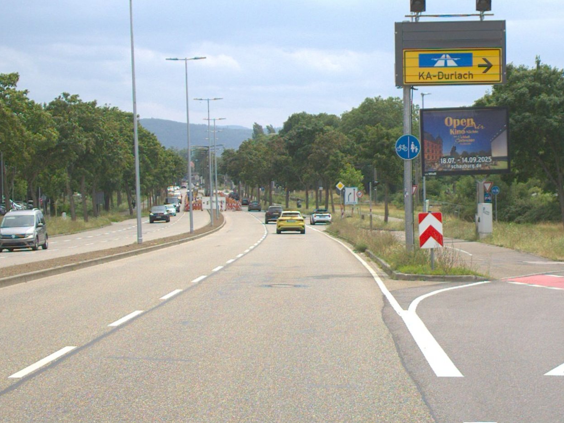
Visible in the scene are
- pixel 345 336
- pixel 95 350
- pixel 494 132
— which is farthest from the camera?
pixel 494 132

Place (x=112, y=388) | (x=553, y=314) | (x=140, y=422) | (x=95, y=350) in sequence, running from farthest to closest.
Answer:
(x=553, y=314), (x=95, y=350), (x=112, y=388), (x=140, y=422)

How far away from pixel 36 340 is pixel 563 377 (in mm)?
6397

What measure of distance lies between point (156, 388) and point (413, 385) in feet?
7.15

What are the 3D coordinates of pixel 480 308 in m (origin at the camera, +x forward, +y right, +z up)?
(23.91, 3.05, -1.48)

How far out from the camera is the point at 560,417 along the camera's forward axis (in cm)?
1141

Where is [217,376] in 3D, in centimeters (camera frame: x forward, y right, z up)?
(1393, -58, -146)

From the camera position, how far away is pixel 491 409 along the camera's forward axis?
11.7 meters

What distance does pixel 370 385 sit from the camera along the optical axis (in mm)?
13209

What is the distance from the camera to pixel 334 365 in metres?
15.0

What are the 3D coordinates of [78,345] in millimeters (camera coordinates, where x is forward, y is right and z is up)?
(17018, -2227, -1452)

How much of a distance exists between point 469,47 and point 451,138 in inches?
1122

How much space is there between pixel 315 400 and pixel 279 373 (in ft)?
7.03

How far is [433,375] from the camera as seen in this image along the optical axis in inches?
553

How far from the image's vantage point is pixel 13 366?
581 inches

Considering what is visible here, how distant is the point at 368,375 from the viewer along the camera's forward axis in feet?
46.1

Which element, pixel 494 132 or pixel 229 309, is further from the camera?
pixel 494 132

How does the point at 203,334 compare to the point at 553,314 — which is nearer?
the point at 203,334

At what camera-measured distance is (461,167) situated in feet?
213

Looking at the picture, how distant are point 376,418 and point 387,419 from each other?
9 cm

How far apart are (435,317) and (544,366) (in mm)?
6653

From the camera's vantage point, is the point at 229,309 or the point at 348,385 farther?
the point at 229,309

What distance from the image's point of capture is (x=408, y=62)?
120 feet
